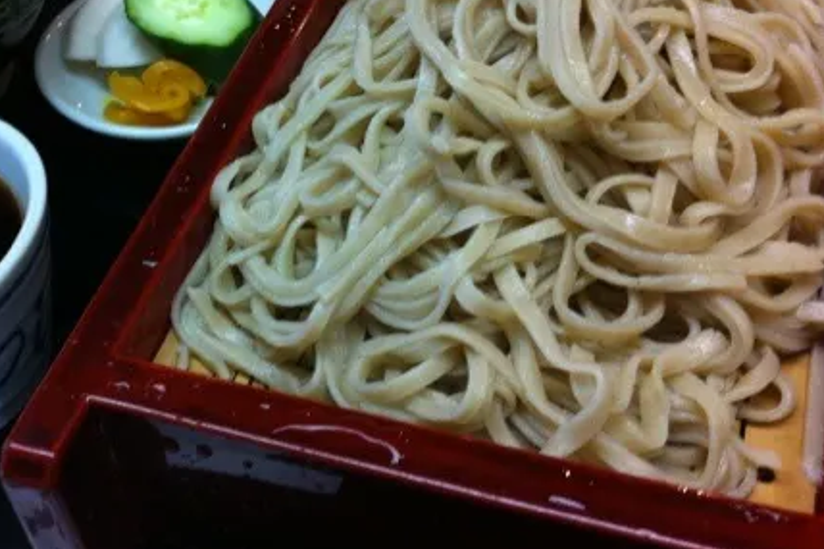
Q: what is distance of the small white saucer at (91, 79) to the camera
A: roughly 52.7 cm
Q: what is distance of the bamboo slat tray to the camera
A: roughly 38.2 cm
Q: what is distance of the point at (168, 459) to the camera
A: roughly 38.8 cm
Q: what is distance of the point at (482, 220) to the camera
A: roughly 40.6 cm
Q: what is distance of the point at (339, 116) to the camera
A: roughly 44.3 cm
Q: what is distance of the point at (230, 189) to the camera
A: roughly 43.2 cm
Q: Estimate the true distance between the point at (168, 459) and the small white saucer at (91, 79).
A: roughly 17.0 cm
